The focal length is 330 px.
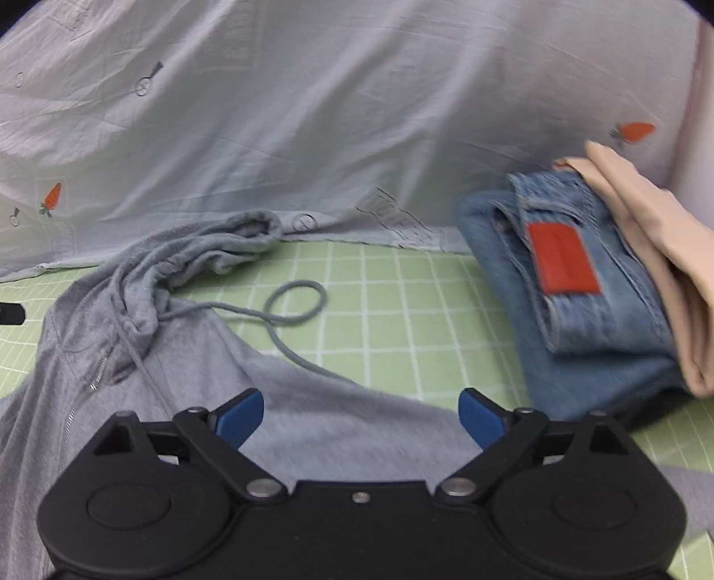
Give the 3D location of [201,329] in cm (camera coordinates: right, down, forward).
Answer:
(-14.2, 1.7, 26.8)

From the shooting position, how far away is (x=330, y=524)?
0.047 meters

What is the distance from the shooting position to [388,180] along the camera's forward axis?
0.364 metres

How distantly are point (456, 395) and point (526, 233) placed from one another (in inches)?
5.03

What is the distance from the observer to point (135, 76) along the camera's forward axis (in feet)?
0.868

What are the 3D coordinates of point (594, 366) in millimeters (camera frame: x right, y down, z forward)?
(138, 34, 164)

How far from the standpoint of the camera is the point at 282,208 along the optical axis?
0.405 metres

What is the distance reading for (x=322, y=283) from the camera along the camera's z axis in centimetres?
34.4

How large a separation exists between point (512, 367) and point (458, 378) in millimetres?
50

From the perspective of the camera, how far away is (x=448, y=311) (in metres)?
0.308

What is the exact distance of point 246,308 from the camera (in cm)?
31.7

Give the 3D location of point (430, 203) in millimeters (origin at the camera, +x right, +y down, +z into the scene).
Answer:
(79, -128, 377)

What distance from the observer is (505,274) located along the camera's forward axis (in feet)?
0.758

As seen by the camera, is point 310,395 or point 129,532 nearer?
point 129,532

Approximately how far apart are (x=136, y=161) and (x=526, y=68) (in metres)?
0.491

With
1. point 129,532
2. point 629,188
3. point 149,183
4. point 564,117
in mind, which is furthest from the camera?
point 149,183

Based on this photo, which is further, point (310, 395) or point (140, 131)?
point (140, 131)

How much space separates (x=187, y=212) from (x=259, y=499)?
0.458 m

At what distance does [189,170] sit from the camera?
372 mm

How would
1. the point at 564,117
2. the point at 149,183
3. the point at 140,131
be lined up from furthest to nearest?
the point at 149,183, the point at 140,131, the point at 564,117

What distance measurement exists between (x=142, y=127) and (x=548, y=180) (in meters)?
0.467

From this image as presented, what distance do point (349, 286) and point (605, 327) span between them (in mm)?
243

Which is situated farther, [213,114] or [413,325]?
[213,114]
